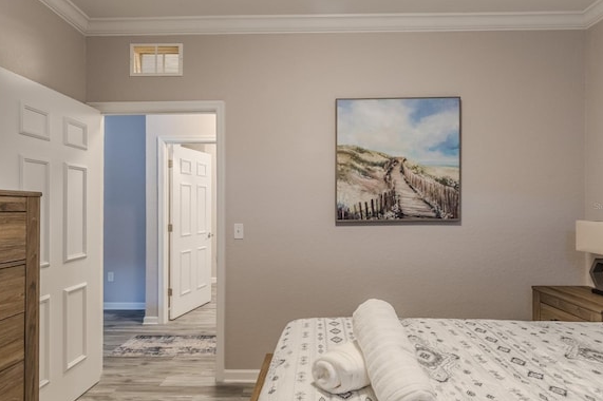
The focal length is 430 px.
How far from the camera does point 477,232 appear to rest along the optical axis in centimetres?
317

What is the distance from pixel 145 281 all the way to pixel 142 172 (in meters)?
1.34

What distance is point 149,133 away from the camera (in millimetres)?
4857

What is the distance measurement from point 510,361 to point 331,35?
2440mm

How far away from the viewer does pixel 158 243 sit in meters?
4.79

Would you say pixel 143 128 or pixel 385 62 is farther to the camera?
pixel 143 128

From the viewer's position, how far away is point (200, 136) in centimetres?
475

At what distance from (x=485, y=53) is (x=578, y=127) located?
2.79 feet

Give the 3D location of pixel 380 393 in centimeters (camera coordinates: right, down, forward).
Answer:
(23, 56, 126)

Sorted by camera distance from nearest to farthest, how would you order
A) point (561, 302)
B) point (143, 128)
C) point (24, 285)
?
point (24, 285) → point (561, 302) → point (143, 128)

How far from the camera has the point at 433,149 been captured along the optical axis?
10.3ft

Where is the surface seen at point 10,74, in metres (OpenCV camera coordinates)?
(-1.49, -0.65, 2.21)

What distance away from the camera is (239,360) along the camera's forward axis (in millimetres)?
3186

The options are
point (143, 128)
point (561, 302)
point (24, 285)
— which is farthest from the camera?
point (143, 128)

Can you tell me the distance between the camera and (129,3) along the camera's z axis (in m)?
2.92

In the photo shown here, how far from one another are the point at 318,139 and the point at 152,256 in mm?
2642

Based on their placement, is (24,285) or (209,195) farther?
(209,195)

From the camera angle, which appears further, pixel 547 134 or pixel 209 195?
pixel 209 195

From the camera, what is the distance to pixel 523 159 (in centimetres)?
316

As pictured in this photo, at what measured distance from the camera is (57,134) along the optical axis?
2624 mm

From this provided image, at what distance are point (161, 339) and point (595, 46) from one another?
4.32 metres

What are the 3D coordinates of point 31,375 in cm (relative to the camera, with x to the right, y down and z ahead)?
(-118, 76, 186)

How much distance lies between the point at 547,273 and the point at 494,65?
155 cm
